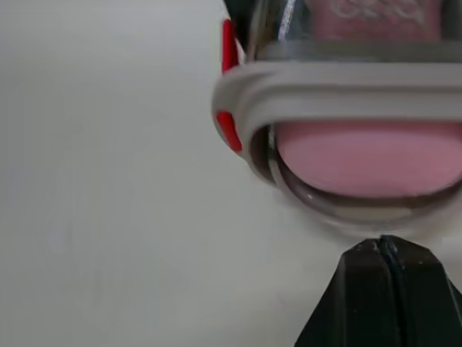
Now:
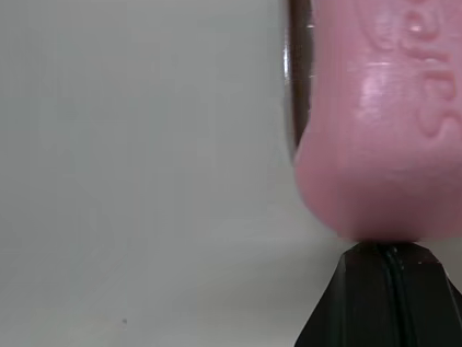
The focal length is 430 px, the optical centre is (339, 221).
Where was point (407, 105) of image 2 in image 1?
out of view
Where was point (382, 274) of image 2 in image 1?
on the gripper
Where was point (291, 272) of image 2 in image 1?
out of view
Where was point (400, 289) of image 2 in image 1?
on the gripper
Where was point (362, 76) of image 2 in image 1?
hidden
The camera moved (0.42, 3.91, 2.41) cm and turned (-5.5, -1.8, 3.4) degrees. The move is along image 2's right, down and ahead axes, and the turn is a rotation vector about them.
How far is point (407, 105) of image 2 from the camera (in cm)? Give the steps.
Match in image 1: out of view, so can't triangulate
Estimated depth ~ 7.0 cm
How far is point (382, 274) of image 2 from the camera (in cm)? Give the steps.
Match in image 1: it moves with the camera, so can't triangulate
Estimated depth ~ 7.2 cm
